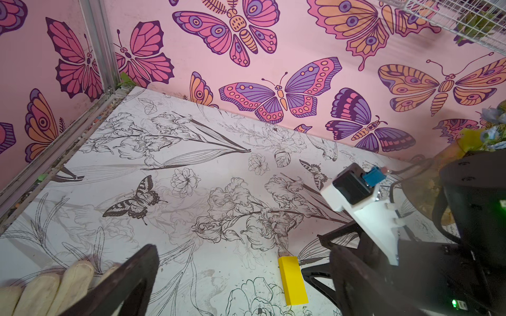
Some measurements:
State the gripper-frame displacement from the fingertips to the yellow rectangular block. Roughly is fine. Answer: That's 8 cm to the right, 21 cm down and 8 cm forward.
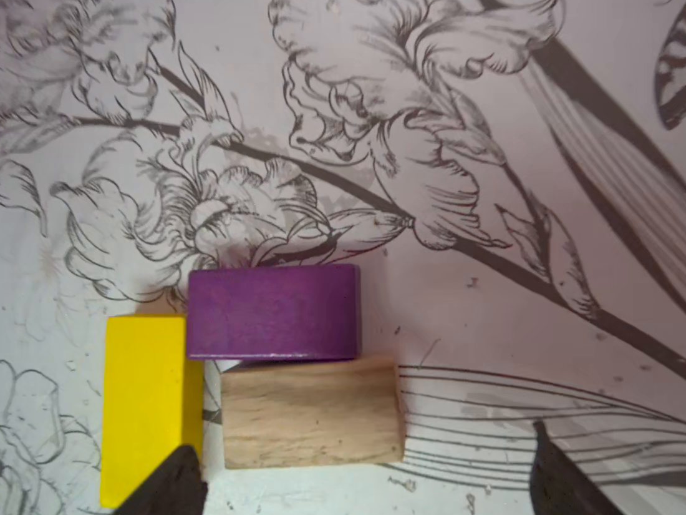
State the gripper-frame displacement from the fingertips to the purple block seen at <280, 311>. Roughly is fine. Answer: That's 3 cm to the left, 0 cm up and 5 cm forward.
